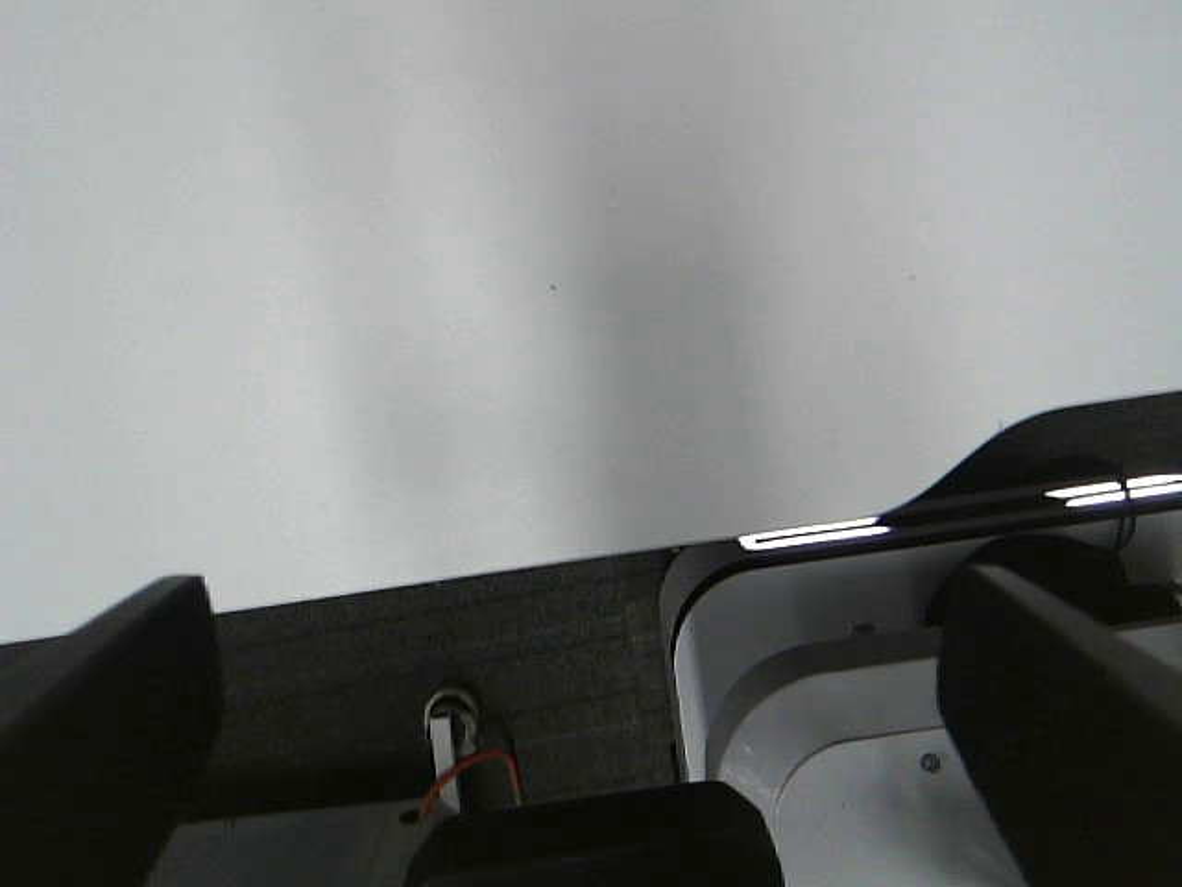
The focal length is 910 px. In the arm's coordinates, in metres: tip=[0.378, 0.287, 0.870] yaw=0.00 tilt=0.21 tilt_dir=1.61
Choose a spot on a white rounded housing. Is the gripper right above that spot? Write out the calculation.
White rounded housing: pixel (815, 647)
Where the gripper would land: (582, 442)
Error right in the picture ≈ 0.115 m
Error up in the picture ≈ -0.132 m
Picture right, in the arm's axes = (cos(yaw), sin(yaw)) = (cos(0.00), sin(0.00)) = (1.000, 0.000)
Picture up, in the arm's axes = (-sin(yaw), cos(yaw)) = (0.000, 1.000)
Move = error right × picture right + error up × picture up = 0.115 × (1.000, 0.000) + (-0.132) × (0.000, 1.000) = (0.115, -0.132) m
New position = tip + move = (0.378, 0.287) + (0.115, -0.132) = (0.493, 0.155) m
Length of the move = √(0.115² + (-0.132)²) = 0.175 m
Lined up (within 0.02 m)? 0.175 ≥ 0.02, so no
